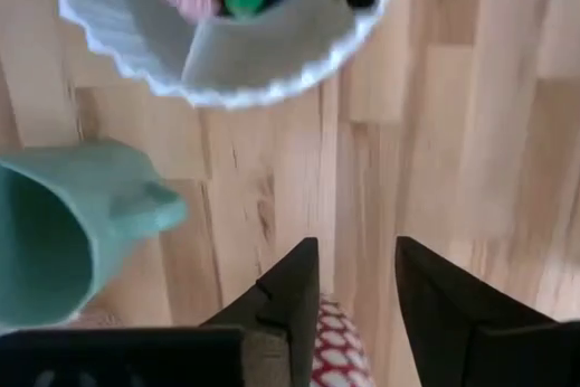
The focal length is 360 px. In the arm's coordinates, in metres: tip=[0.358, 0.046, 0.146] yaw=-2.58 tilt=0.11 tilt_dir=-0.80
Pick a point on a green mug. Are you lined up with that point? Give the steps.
Green mug: at (27, 253)
Spot straight below the gripper: (346, 163)
Offset right in the picture ≈ -0.193 m
Offset up in the picture ≈ -0.044 m
Picture right, in the arm's axes = (cos(yaw), sin(yaw)) = (cos(-2.58), sin(-2.58)) = (-0.846, -0.533)
Picture up, in the arm's axes = (-sin(yaw), cos(yaw)) = (0.533, -0.846)
Move = offset right * picture right + offset up * picture up = -0.193 * (-0.846, -0.533) + (-0.044) * (0.533, -0.846) = (0.140, 0.140) m
New position = tip + move = (0.358, 0.046) + (0.140, 0.140) = (0.498, 0.186) m
Length of the move = sqrt(0.140^2 + 0.140^2) = 0.198 m
Lined up (within 0.02 m)? 0.198 >= 0.02, so no
